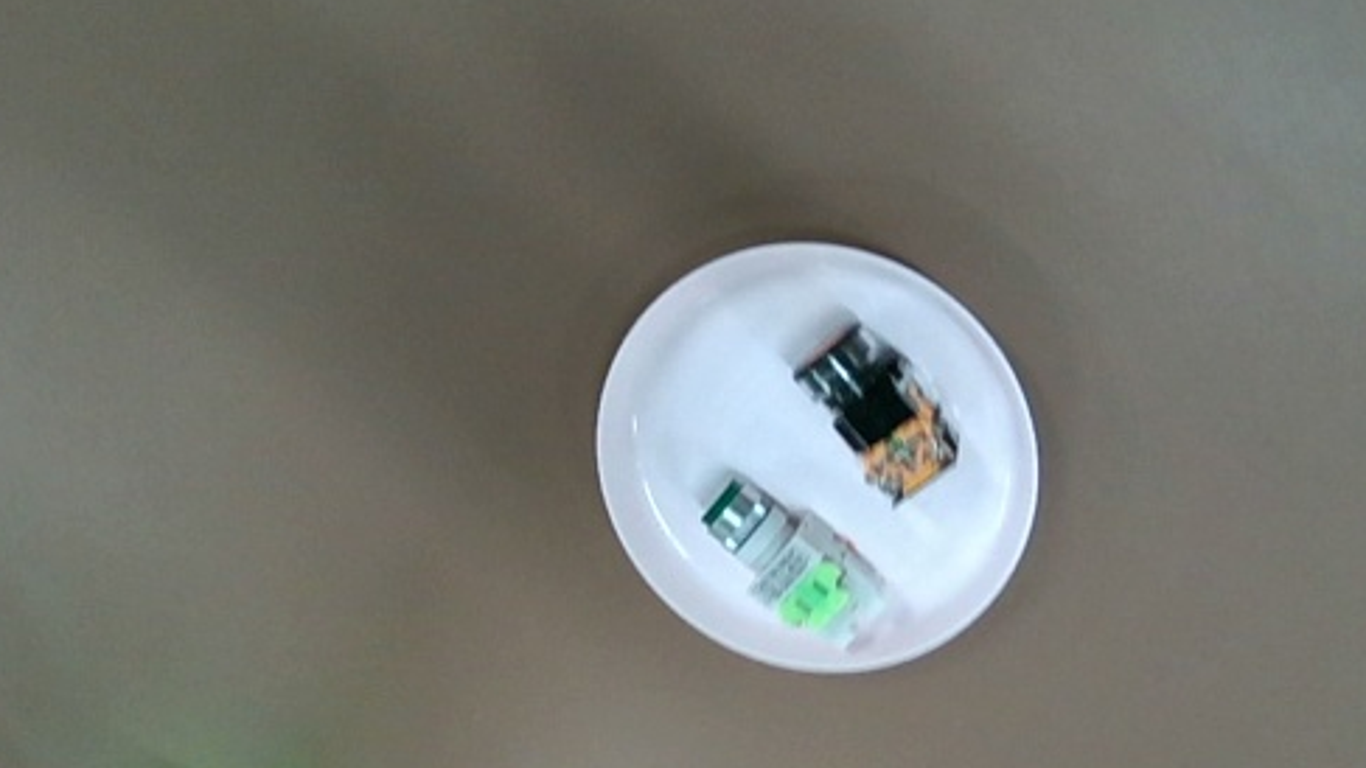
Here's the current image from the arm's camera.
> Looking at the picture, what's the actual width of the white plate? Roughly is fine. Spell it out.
eighteen centimetres
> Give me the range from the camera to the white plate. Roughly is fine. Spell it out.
forty-six centimetres
